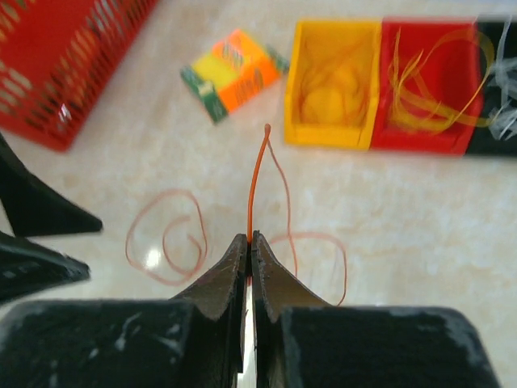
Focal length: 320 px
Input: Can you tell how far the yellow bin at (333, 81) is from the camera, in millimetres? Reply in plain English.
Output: Relative to the camera, the yellow bin at (333, 81) sits at a depth of 510 millimetres.
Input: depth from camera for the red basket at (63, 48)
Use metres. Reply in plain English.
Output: Along the camera's viewing axis, the red basket at (63, 48) is 0.463 metres out.
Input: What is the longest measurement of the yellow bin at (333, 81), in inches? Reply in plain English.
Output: The physical length of the yellow bin at (333, 81) comes to roughly 7.2 inches.
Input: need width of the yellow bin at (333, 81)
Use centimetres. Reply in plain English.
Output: The yellow bin at (333, 81) measures 12.0 centimetres across.
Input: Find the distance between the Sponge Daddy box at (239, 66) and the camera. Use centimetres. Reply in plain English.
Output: Looking through the camera, the Sponge Daddy box at (239, 66) is about 46.8 centimetres away.
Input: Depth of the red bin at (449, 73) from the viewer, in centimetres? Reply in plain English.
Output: The range from the camera to the red bin at (449, 73) is 44.5 centimetres.
